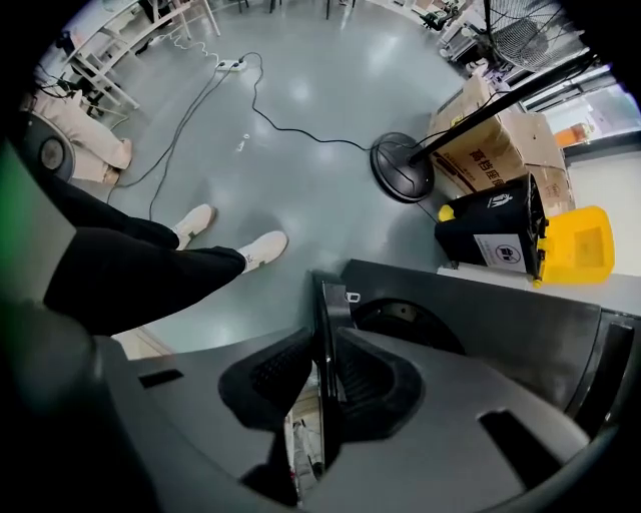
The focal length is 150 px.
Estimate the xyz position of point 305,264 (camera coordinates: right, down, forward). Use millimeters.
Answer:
(-77, 44, 666)

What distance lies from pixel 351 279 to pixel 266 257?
35.9 centimetres

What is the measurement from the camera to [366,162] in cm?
67.5

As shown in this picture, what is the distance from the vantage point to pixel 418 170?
65.4cm

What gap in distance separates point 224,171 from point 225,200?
144mm

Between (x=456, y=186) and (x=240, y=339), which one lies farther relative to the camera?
(x=456, y=186)

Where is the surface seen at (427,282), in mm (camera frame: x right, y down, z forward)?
(180, 48, 229)

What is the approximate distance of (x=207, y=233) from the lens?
1.931ft

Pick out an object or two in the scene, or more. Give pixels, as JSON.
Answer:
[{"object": "yellow lid", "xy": [578, 246]}]

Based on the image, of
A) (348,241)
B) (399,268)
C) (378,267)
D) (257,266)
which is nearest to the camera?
(399,268)

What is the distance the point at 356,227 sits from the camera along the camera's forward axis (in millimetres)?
690

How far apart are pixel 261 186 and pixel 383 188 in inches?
22.88

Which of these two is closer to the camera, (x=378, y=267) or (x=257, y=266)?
(x=378, y=267)

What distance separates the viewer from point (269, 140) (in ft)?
1.958

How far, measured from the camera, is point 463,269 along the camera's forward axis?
0.706 meters

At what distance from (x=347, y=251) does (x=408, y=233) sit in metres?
0.354

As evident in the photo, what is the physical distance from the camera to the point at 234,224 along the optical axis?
60.6 centimetres

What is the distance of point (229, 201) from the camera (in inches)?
23.41
